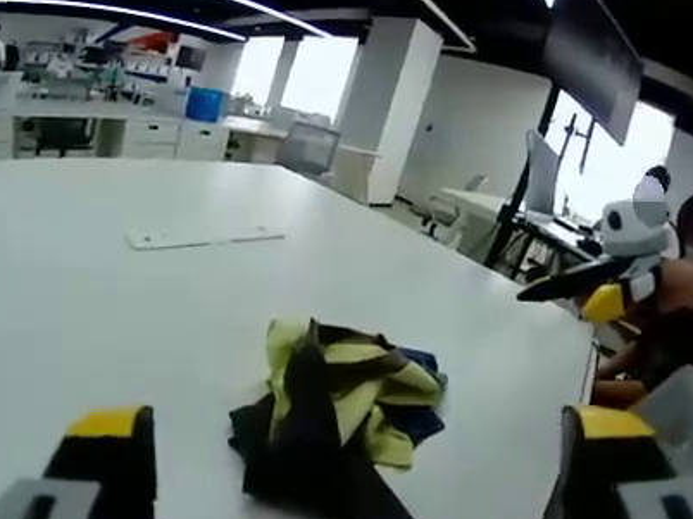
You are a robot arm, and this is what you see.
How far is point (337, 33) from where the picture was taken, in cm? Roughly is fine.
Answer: I'd say 526 centimetres.
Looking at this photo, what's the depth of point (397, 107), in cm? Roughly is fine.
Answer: Close to 428 centimetres.
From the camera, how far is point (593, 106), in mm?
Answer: Around 796 millimetres.
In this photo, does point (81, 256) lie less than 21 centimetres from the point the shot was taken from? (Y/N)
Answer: N
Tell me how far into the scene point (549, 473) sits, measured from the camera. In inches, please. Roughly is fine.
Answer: 11 inches from the camera.
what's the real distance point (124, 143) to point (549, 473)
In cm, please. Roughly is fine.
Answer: roughly 251 centimetres
